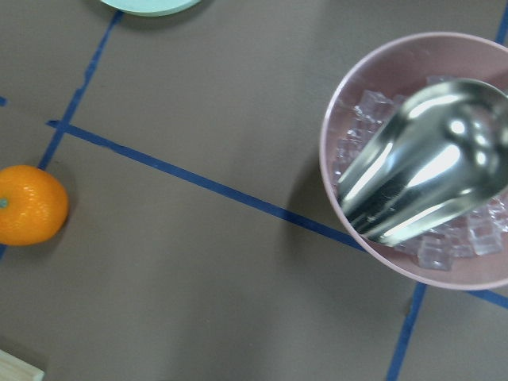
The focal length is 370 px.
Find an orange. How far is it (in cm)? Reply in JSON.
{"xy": [34, 200], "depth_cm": 33.3}
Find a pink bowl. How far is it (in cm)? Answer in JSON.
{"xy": [398, 67], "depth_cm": 33.0}
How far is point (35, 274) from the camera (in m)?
0.37
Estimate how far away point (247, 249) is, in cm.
37.0
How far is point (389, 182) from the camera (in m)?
0.31
